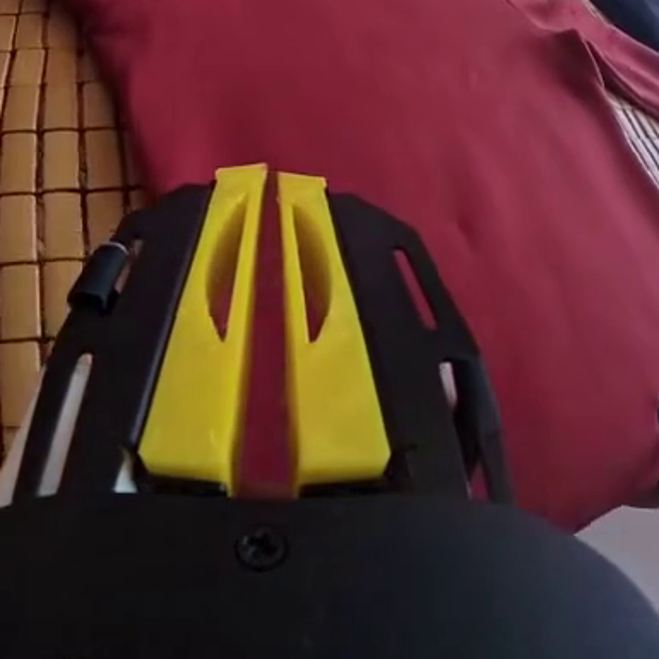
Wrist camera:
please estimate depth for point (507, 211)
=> 34.1 cm.
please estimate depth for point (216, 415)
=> 7.3 cm.
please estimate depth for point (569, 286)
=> 33.7 cm.
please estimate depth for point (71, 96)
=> 25.8 cm.
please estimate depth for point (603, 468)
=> 30.7 cm.
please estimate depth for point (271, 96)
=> 30.2 cm.
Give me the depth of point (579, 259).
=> 34.9 cm.
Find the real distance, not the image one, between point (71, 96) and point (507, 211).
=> 32.3 cm.
